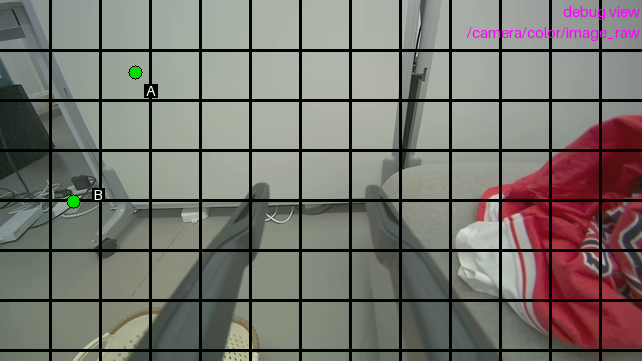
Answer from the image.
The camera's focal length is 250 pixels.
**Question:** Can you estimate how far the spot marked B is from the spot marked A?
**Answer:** 80 cm.

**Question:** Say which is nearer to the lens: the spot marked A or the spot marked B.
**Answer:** The spot marked A.

